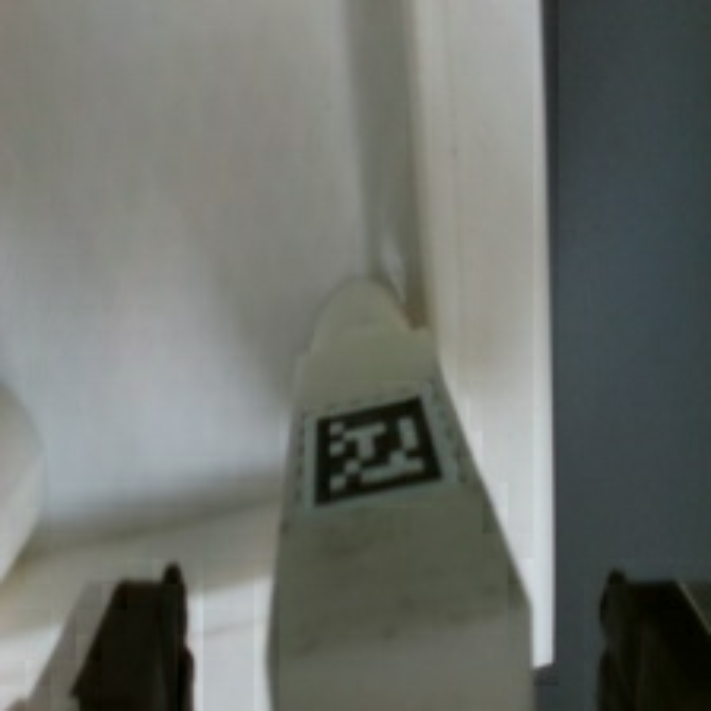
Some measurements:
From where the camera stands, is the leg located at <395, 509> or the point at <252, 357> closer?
leg located at <395, 509>
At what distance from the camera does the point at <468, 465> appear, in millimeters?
82
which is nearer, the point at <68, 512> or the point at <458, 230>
point at <458, 230>
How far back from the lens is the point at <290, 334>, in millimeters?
147
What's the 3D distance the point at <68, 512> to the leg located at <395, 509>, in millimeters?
123
